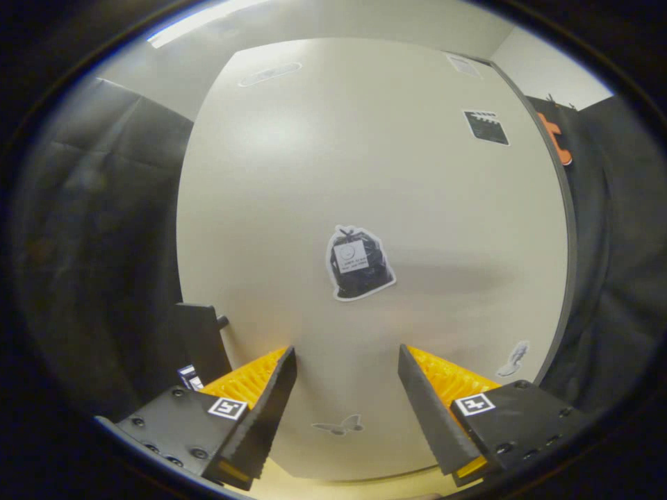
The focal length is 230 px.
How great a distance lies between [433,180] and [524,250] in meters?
0.099

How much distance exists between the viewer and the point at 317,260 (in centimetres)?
15.2

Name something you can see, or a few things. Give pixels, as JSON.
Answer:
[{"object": "dark square", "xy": [486, 126]}, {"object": "small butterfly", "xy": [340, 430]}]

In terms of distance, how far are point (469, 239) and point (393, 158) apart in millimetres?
87

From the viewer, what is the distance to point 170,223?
2.032 ft

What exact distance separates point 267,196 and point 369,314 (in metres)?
0.121

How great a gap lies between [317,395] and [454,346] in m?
0.116

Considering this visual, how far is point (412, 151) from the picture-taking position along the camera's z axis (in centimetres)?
15.0

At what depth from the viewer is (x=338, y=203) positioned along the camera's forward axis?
0.502 ft

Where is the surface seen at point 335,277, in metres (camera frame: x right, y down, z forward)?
(0.001, 0.021, 0.150)

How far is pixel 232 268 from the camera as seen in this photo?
159 millimetres

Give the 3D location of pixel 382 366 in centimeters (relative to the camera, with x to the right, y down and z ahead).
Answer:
(3.4, 9.6, 14.2)

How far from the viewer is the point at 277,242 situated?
15.6 cm

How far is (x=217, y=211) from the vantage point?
0.538ft

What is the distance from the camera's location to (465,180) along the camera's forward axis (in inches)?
5.67
